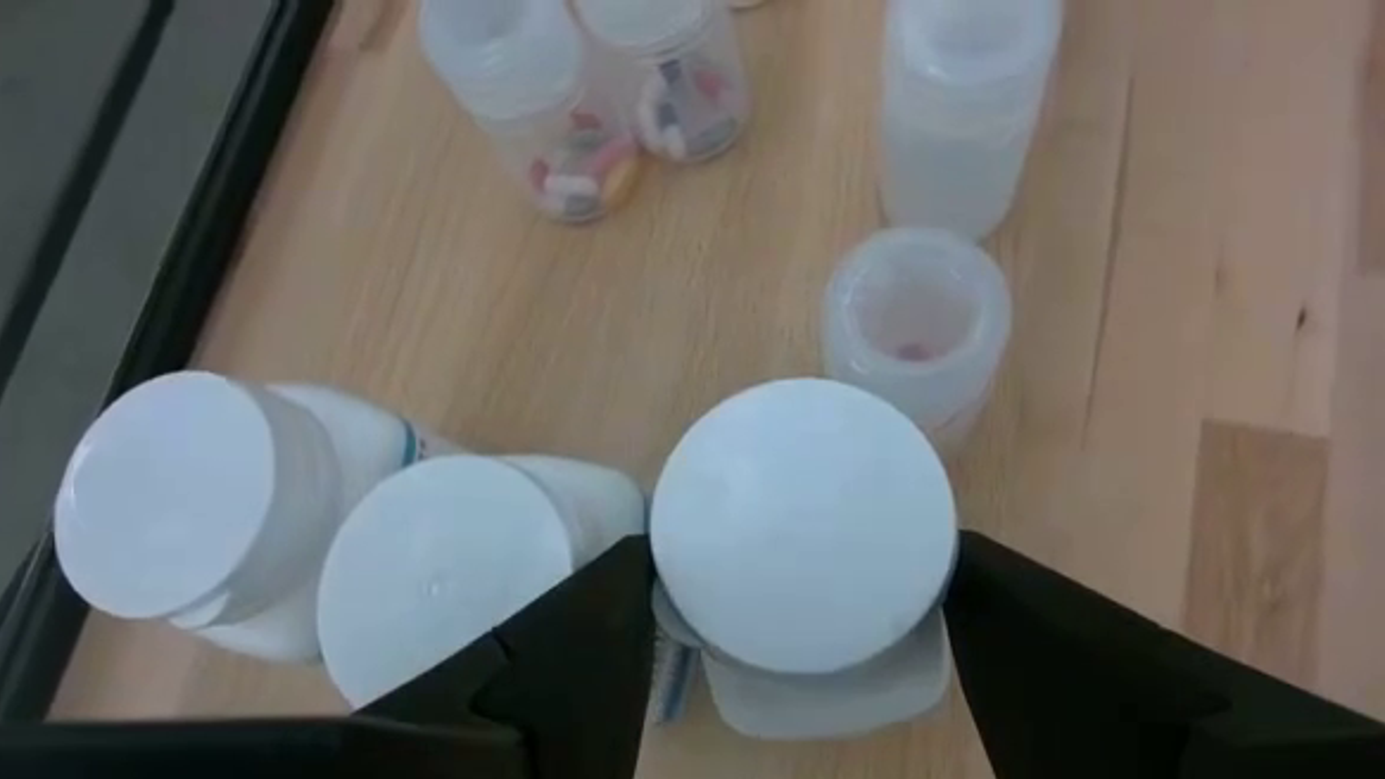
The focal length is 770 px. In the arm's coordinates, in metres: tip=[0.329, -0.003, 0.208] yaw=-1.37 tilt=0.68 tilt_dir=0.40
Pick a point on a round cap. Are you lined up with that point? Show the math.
Round cap: at (801, 507)
Spot straight below the gripper: (798, 570)
Gap right in the picture ≈ 0.001 m
Gap up in the picture ≈ 0.006 m
Picture right, in the arm's axes = (cos(yaw), sin(yaw)) = (cos(-1.37), sin(-1.37)) = (0.199, -0.980)
Picture up, in the arm's axes = (-sin(yaw), cos(yaw)) = (0.980, 0.199)
Move = gap right · picture right + gap up · picture up = 0.001 · (0.199, -0.980) + 0.006 · (0.980, 0.199) = (0.006, 0.000) m
Target = tip + move = (0.329, -0.003) + (0.006, 0.000) = (0.335, -0.003) m
Length of the move = √(0.006² + 0.000²) = 0.006 m
Lined up (within 0.02 m)? 0.006 < 0.02, so yes
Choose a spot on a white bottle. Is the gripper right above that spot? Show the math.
White bottle: at (970, 48)
Spot straight below the gripper: (798, 570)
Gap right in the picture ≈ 0.035 m
Gap up in the picture ≈ 0.099 m
Picture right, in the arm's axes = (cos(yaw), sin(yaw)) = (cos(-1.37), sin(-1.37)) = (0.199, -0.980)
Picture up, in the arm's axes = (-sin(yaw), cos(yaw)) = (0.980, 0.199)
Move = gap right · picture right + gap up · picture up = 0.035 · (0.199, -0.980) + 0.099 · (0.980, 0.199) = (0.104, -0.015) m
Target = tip + move = (0.329, -0.003) + (0.104, -0.015) = (0.433, -0.018) m
Length of the move = √(0.104² + (-0.015)²) = 0.105 m
Lined up (within 0.02 m)? 0.105 ≥ 0.02, so no
